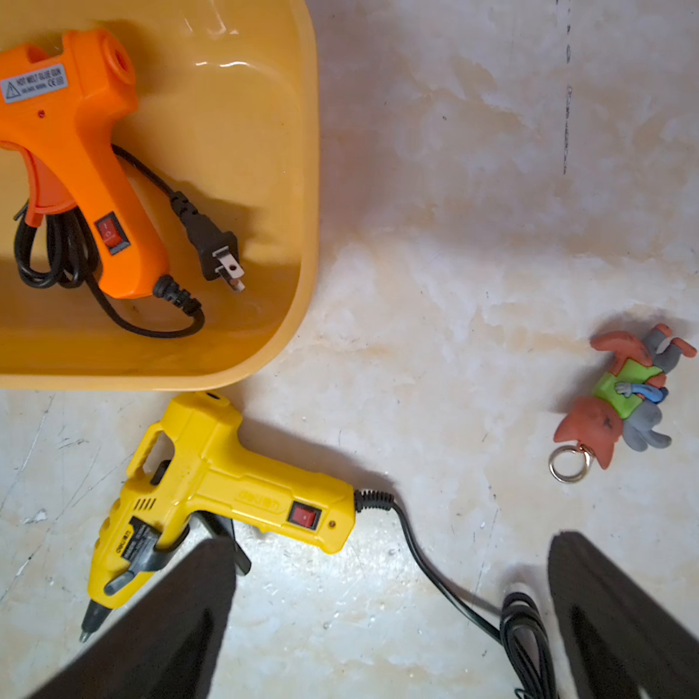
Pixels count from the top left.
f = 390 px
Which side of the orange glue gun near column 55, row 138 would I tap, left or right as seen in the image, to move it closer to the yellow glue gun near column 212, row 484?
Left.
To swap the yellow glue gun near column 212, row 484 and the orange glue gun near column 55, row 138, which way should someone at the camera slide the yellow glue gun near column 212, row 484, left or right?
Left.
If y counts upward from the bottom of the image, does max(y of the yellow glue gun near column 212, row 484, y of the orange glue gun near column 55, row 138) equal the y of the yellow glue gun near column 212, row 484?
No.
